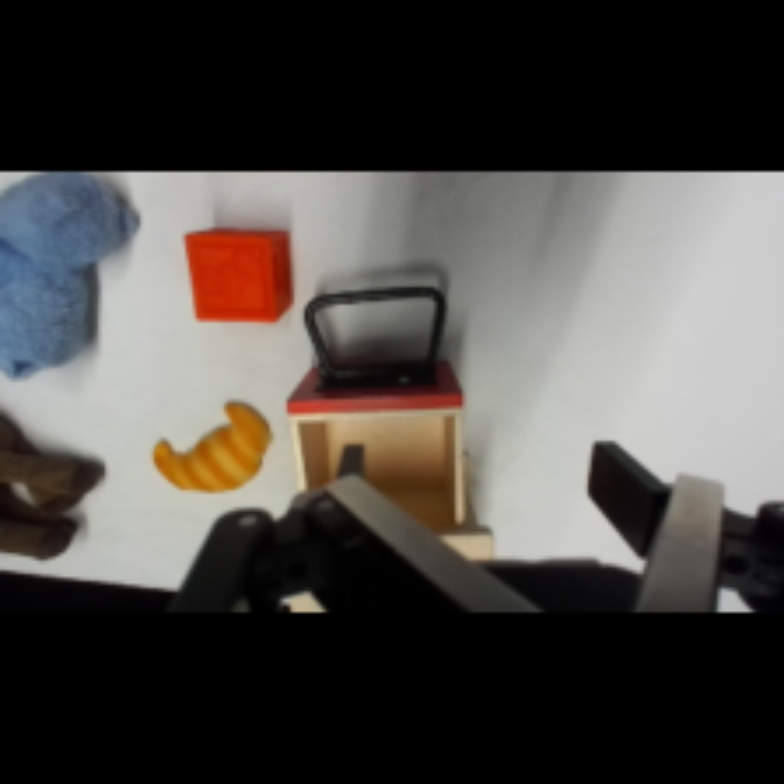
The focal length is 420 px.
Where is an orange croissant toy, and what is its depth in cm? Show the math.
Position in the image: (232, 456)
Endpoints: (206, 437), (236, 488)
Size in pixels = √((236 - 206)² + (488 - 437)²) = 59 px
Physical size ≈ 5.4 cm
Depth = focal length × physical size / size in pixels = 420 × 5.4 / 59 = 38.4 cm
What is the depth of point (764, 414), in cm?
37.8
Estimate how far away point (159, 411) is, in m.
0.378
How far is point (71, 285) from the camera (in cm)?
30.5
